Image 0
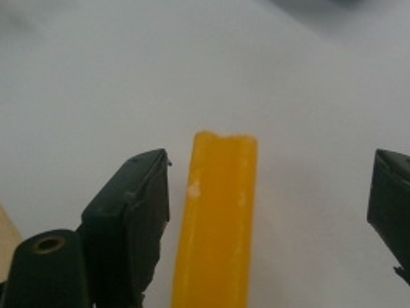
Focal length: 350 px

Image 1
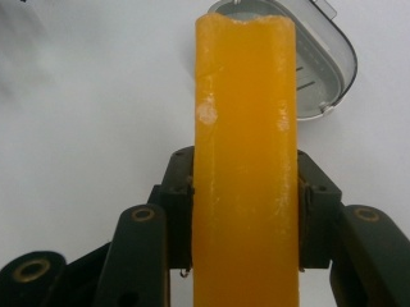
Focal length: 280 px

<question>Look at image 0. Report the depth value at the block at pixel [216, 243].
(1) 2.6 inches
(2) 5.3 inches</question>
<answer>2</answer>
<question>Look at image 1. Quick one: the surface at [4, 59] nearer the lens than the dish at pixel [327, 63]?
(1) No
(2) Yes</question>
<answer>1</answer>
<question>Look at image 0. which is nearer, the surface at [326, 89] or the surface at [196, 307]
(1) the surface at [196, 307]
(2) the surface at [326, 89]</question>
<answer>1</answer>
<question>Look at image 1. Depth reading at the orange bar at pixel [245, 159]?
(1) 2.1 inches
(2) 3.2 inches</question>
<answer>2</answer>
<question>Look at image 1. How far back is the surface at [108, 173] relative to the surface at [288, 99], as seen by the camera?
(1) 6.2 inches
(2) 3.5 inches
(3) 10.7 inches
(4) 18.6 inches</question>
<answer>1</answer>
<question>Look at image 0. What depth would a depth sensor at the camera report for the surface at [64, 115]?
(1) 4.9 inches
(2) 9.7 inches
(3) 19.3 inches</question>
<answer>2</answer>
